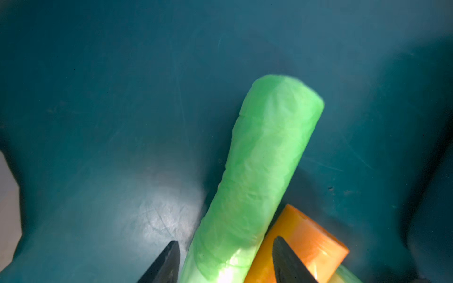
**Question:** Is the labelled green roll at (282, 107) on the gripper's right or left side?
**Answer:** right

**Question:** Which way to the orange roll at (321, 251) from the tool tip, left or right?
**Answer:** right

